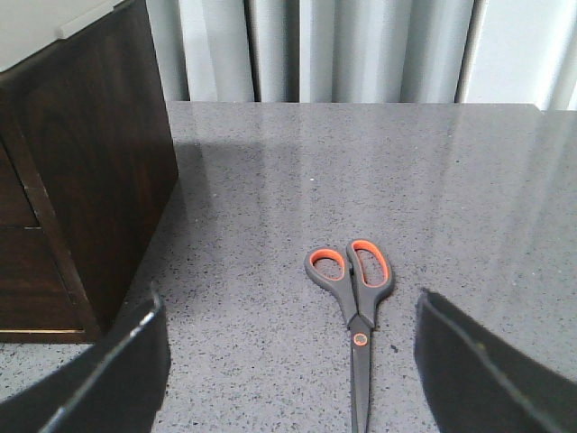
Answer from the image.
Q: Gripper shoves the scissors sideways, camera view: which way does it go, left or right?
A: right
Q: After exchanging the two side halves of this picture, would the right half contain the drawer at (x=34, y=302)?
A: yes
